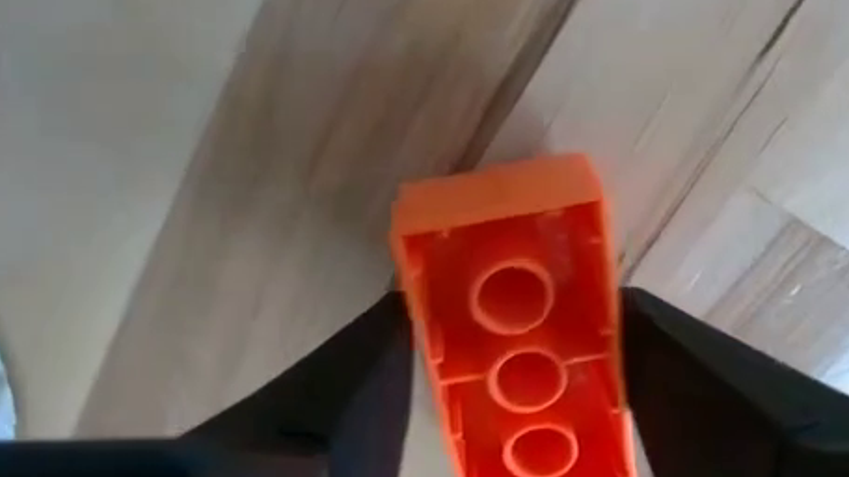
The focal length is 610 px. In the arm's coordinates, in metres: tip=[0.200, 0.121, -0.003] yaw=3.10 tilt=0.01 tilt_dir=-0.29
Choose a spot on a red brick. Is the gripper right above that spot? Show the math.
Red brick: at (514, 362)
Where the gripper would land: (520, 313)
Error right in the image ≈ -0.002 m
Error up in the image ≈ -0.003 m
Image right, in the arm's axes = (cos(yaw), sin(yaw)) = (cos(3.10), sin(3.10)) = (-0.999, 0.042)
Image up, in the arm's axes = (-sin(yaw), cos(yaw)) = (-0.042, -0.999)
Move = error right · image right + error up · image up = -0.002 · (-0.999, 0.042) + (-0.003) · (-0.042, -0.999) = (0.002, 0.003) m
Goal = tip + move = (0.200, 0.121) + (0.002, 0.003) = (0.202, 0.124) m
Length of the move = √(0.002² + 0.003²) = 0.004 m
Lined up (within 0.02 m)? 0.004 < 0.02, so yes
